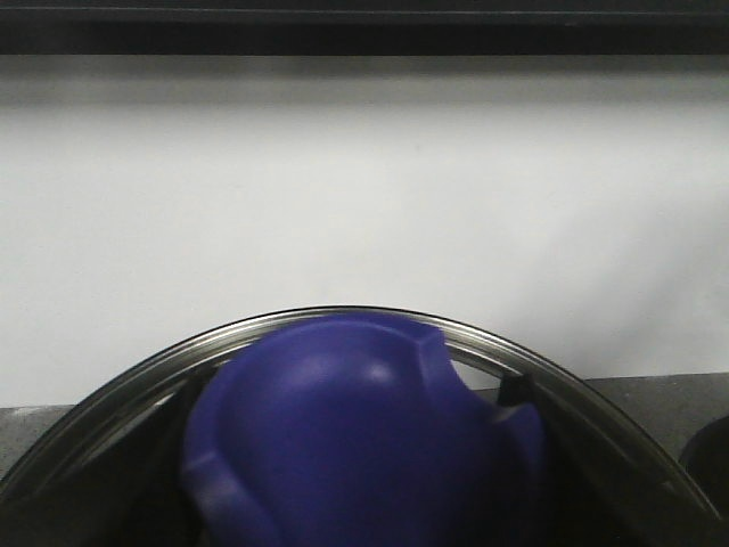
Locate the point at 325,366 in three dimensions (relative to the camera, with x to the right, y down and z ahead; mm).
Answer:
(-8, 23, 110)

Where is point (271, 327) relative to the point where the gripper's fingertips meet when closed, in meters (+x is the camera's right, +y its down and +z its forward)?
(-0.029, -0.009, 0.062)

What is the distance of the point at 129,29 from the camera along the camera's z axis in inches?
10.60

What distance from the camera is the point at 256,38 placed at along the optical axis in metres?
0.277

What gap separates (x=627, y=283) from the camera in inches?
18.24

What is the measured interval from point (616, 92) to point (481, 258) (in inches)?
5.84

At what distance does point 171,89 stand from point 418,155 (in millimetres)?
165

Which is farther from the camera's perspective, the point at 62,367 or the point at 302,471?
the point at 62,367

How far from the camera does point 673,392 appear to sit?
519 mm

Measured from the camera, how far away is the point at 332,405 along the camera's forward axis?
0.350ft

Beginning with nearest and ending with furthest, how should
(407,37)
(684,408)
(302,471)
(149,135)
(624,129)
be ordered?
(302,471) → (407,37) → (149,135) → (624,129) → (684,408)

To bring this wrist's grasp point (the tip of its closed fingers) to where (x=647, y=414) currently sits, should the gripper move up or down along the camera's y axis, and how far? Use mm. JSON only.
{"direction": "down", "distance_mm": 109}

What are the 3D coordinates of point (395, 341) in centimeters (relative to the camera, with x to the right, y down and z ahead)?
(0.6, 1.8, 11.3)

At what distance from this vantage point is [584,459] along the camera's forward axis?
8.0cm

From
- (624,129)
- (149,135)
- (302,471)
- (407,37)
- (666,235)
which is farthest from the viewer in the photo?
(666,235)

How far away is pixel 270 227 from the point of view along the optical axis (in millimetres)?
408

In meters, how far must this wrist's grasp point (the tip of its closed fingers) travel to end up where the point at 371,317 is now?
0.019

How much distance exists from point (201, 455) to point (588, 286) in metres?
0.427

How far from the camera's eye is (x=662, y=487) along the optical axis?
75mm

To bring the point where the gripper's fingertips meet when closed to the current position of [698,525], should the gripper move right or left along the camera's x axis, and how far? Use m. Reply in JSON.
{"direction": "right", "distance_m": 0.039}

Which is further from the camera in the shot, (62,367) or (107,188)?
(62,367)

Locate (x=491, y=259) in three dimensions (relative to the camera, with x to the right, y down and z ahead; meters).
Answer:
(0.099, 0.006, 0.440)

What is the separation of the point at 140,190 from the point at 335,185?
0.132m

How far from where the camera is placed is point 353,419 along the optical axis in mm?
105

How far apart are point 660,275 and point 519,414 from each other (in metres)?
0.421

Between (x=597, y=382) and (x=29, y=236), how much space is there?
486mm

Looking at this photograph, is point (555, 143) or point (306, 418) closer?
point (306, 418)
